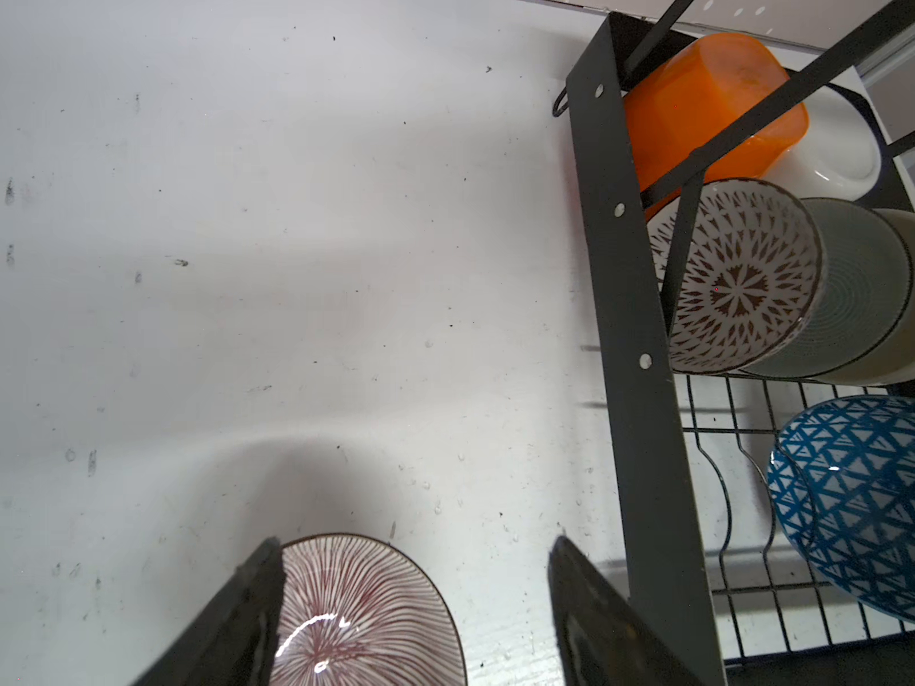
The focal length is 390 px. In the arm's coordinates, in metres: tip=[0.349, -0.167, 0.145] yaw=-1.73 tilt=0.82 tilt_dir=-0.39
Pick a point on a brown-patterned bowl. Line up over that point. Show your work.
Brown-patterned bowl: pixel (364, 622)
Going straight down, the gripper lands at: (351, 510)
Offset right in the picture ≈ 0.008 m
Offset up in the picture ≈ -0.049 m
Picture right, in the arm's axes = (cos(yaw), sin(yaw)) = (cos(-1.73), sin(-1.73)) = (-0.159, -0.987)
Picture up, in the arm's axes = (-sin(yaw), cos(yaw)) = (0.987, -0.159)
Move = offset right × picture right + offset up × picture up = 0.008 × (-0.159, -0.987) + (-0.049) × (0.987, -0.159) = (-0.050, 0.000) m
Target = tip + move = (0.349, -0.167) + (-0.050, 0.000) = (0.299, -0.167) m
Length of the move = √((-0.050)² + 0.000²) = 0.050 m
Already lined up (within 0.02 m)? 0.050 ≥ 0.02, so no
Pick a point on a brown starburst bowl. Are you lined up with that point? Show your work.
Brown starburst bowl: pixel (756, 263)
Going straight down, the gripper lands at: (351, 510)
Offset right in the picture ≈ 0.234 m
Offset up in the picture ≈ 0.133 m
Picture right, in the arm's axes = (cos(yaw), sin(yaw)) = (cos(-1.73), sin(-1.73)) = (-0.159, -0.987)
Picture up, in the arm's axes = (-sin(yaw), cos(yaw)) = (0.987, -0.159)
Move = offset right × picture right + offset up × picture up = 0.234 × (-0.159, -0.987) + 0.133 × (0.987, -0.159) = (0.094, -0.252) m
Target = tip + move = (0.349, -0.167) + (0.094, -0.252) = (0.443, -0.419) m
Length of the move = √(0.094² + (-0.252)²) = 0.269 m
Lined up (within 0.02 m)? 0.269 ≥ 0.02, so no
